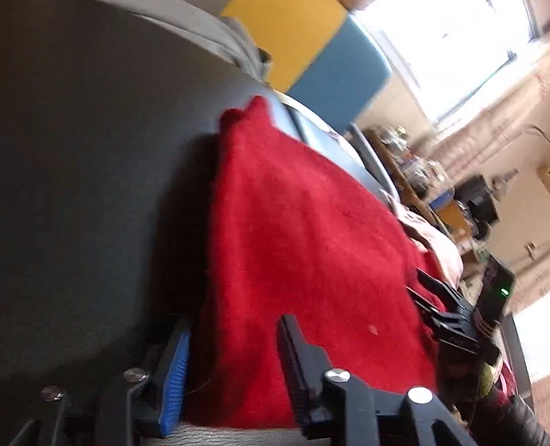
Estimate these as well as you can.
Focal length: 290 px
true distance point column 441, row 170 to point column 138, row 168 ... 1928 millimetres
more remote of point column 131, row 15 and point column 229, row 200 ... point column 131, row 15
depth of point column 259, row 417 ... 103 millimetres
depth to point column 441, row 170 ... 1641 millimetres
